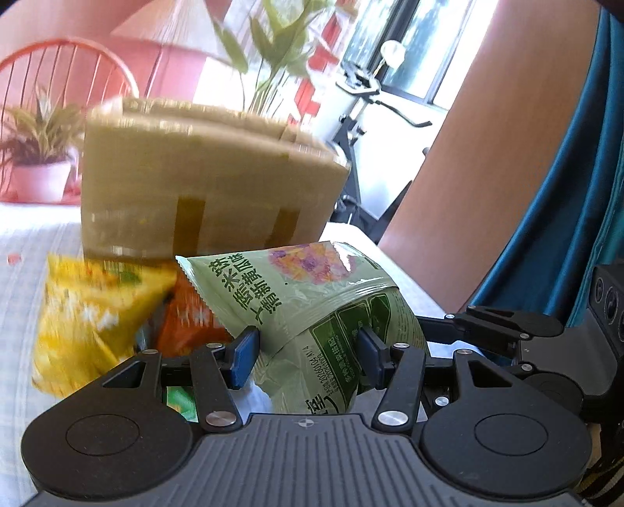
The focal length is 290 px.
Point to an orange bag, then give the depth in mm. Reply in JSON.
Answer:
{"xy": [187, 319], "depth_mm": 205}

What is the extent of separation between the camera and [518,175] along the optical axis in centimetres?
47.9

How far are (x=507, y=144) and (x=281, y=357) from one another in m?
0.653

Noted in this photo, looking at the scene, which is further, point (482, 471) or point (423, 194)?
point (423, 194)

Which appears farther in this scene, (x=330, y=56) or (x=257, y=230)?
(x=330, y=56)

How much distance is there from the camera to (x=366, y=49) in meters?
1.494

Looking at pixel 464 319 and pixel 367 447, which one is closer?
pixel 367 447

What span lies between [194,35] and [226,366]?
23.96 inches

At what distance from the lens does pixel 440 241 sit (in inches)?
24.50

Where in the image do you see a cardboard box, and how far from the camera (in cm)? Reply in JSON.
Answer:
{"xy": [203, 183], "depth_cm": 25.0}

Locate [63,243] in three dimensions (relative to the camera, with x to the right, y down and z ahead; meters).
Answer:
(-0.321, -0.028, 0.286)

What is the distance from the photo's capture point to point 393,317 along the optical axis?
144 millimetres

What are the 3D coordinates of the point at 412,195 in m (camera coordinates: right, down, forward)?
(0.265, -0.171, 0.671)

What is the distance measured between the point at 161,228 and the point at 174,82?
40.1 cm

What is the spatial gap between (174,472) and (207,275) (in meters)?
0.105

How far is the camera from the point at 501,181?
506mm

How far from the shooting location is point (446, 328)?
0.180m

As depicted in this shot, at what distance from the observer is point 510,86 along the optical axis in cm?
44.4

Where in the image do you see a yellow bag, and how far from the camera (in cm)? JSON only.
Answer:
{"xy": [93, 319], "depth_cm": 15.8}

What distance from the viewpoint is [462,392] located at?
0.216 ft
